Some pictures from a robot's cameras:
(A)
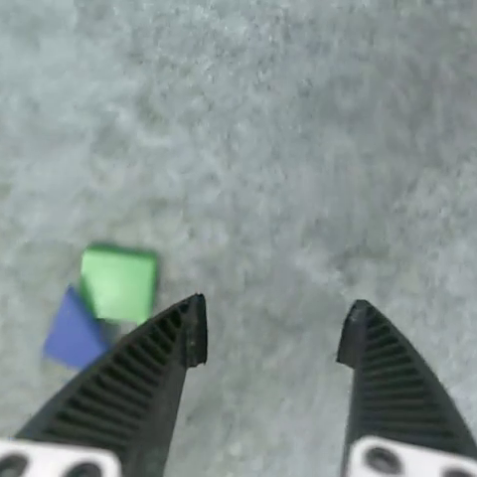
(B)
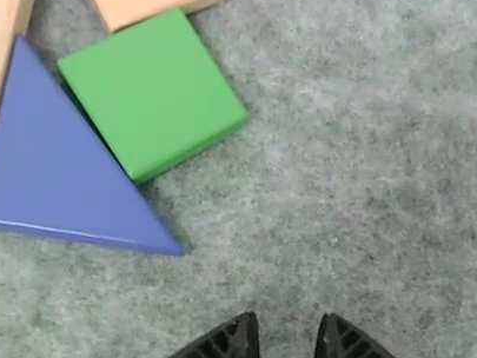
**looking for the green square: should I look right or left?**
left

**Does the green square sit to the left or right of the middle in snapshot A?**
left

